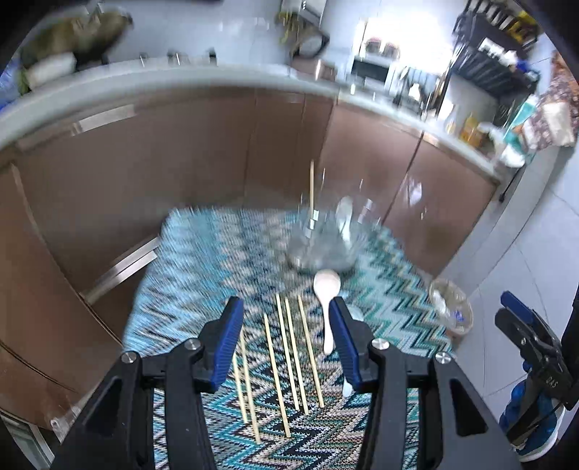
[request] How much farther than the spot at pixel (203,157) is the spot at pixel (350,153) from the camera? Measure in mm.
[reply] about 551 mm
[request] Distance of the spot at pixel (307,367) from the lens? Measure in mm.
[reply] about 286 mm
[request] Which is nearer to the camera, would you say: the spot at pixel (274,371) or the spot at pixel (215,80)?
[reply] the spot at pixel (274,371)
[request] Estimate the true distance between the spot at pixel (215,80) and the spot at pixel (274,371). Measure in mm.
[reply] about 546 mm
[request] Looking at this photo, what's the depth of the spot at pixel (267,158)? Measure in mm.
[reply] about 721 mm
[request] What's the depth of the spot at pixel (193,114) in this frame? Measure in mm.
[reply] about 373 mm
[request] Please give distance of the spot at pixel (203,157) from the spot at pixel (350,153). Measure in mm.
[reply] about 799 mm
